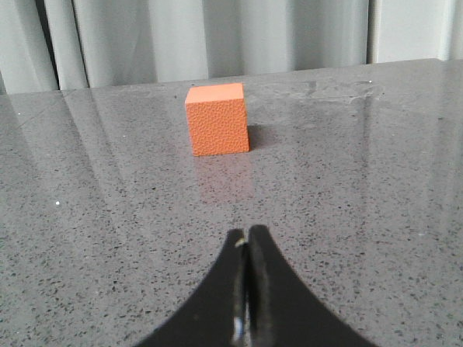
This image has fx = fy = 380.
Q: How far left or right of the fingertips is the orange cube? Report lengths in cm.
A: 3.4 to the left
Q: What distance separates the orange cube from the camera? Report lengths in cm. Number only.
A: 38.7
